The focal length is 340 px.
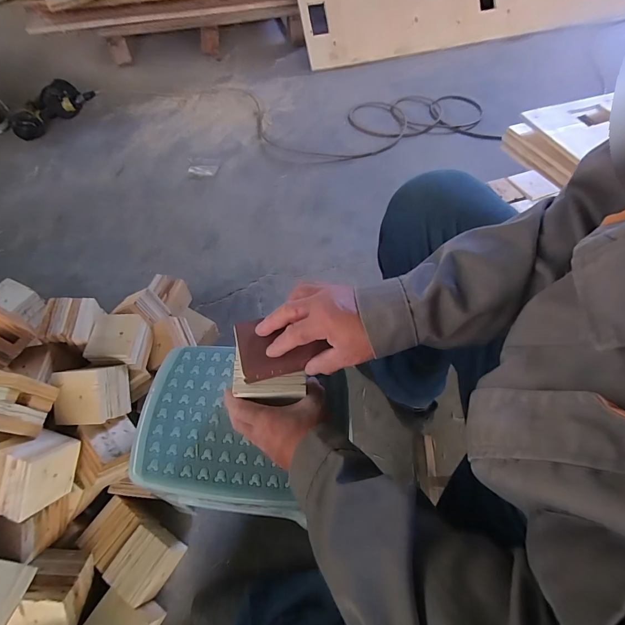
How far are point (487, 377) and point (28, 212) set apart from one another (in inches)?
59.40

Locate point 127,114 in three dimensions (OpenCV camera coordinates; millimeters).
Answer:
(-810, -861, 1492)

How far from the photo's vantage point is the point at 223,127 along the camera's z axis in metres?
1.410

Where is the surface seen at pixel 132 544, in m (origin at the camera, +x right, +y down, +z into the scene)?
(-0.323, 0.414, 0.593)

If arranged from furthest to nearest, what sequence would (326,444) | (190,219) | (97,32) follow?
1. (97,32)
2. (190,219)
3. (326,444)

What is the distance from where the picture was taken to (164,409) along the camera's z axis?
0.504 m

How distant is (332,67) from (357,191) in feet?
3.144

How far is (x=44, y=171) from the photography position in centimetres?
132.2

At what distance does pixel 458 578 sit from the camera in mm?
233

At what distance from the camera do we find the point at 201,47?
179.1cm

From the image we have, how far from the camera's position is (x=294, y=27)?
1.818 meters

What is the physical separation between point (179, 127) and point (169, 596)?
153.5 cm

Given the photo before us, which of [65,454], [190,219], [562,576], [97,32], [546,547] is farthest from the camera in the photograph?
[97,32]

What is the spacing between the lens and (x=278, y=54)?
74.61 inches

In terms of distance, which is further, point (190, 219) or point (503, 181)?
point (190, 219)

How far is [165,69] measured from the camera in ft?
6.020

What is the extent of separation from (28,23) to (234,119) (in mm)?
1012

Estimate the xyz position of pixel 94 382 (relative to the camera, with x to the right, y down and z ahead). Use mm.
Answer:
(-380, 123, 583)

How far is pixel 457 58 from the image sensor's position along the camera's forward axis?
1792 millimetres

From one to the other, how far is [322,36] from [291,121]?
0.583 meters

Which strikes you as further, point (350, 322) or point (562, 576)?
point (350, 322)

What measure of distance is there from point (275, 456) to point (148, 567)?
0.402 m

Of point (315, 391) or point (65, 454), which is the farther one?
point (65, 454)
